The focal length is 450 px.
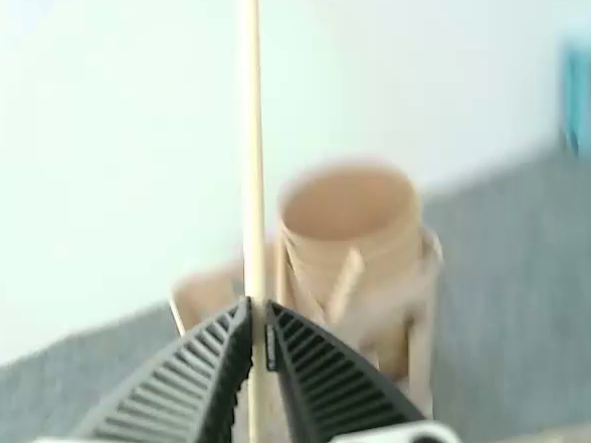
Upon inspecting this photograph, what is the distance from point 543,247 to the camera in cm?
37.5

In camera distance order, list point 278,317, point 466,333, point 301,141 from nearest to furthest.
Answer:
point 278,317, point 466,333, point 301,141

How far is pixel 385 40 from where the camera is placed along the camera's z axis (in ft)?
1.471

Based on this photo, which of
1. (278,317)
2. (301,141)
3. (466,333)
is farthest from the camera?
(301,141)

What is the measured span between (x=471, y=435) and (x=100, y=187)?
0.376m

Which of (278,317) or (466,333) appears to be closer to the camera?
(278,317)

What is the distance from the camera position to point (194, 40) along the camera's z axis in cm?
38.7

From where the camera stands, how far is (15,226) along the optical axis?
1.416 feet

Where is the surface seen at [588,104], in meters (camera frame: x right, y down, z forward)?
(0.305, -0.121, 0.475)

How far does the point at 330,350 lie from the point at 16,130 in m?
0.379

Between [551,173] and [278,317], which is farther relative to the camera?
[551,173]

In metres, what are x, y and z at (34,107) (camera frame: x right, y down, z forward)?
(-0.213, -0.093, 0.375)

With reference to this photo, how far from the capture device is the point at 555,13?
49.8 cm

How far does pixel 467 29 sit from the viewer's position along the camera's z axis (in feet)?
1.550

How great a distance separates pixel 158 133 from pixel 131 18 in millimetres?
100

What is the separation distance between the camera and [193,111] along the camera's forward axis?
423mm

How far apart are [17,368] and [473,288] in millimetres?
443

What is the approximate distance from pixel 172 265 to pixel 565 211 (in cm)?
39.9

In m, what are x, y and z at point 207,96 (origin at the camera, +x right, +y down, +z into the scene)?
(-0.081, -0.114, 0.420)

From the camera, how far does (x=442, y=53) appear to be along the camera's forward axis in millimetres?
479

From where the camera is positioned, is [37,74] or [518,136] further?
[518,136]

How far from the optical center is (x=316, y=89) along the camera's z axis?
0.454 meters

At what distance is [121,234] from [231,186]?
0.126 metres
